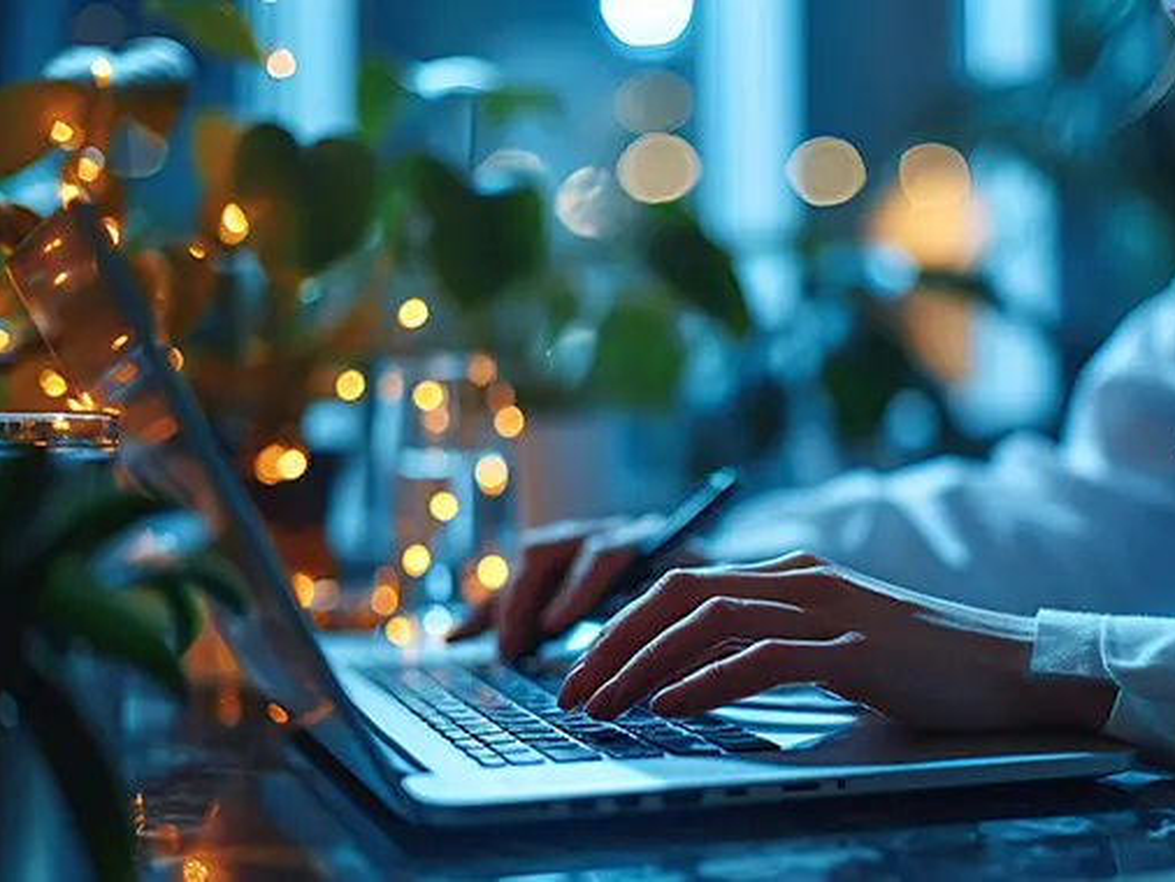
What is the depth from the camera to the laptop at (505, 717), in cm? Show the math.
Edge pixels: (38, 223), (1100, 775)
Actual span parallel to the image plane ≈ 40.4 cm
Span in the image = √((1100 - 38)² + (775 - 223)²) = 1197 px
Focal length ≈ 1640 px
Depth = focal length × actual span / span in the image = 1640 × 40.4 / 1197 = 55.4 cm
